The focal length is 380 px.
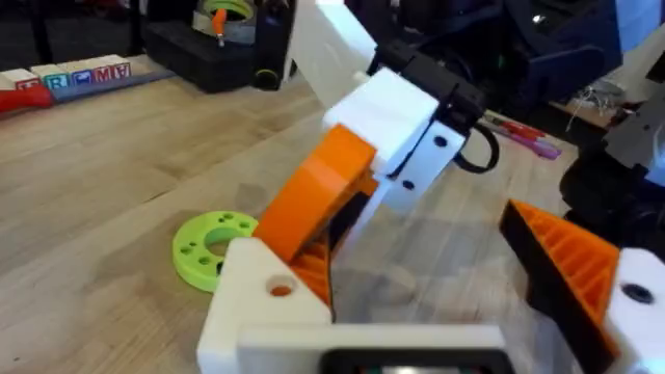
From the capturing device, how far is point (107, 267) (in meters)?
0.317

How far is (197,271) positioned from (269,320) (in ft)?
0.786

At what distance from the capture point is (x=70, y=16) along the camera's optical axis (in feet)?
9.572

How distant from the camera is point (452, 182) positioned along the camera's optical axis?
0.580 metres

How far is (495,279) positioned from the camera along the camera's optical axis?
424 mm

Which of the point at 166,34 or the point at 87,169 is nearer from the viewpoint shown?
the point at 87,169

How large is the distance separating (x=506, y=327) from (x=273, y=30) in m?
0.345

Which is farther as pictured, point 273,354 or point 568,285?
point 568,285

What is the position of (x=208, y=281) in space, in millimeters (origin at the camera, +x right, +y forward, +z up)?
(-100, 313, -75)

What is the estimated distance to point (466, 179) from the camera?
0.597m

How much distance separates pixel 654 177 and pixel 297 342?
39.3 centimetres

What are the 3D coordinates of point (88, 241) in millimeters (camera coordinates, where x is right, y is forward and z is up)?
(-212, 334, -45)

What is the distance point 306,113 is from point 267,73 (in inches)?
13.04

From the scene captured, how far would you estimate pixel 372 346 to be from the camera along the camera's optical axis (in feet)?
0.270

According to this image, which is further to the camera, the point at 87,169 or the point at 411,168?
the point at 87,169

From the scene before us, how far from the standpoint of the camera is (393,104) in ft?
0.539

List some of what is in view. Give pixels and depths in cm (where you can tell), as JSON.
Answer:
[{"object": "yellow-green ring", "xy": [213, 247]}, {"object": "plain white holder", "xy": [261, 305], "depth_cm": 10.3}]

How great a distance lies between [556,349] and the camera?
366mm
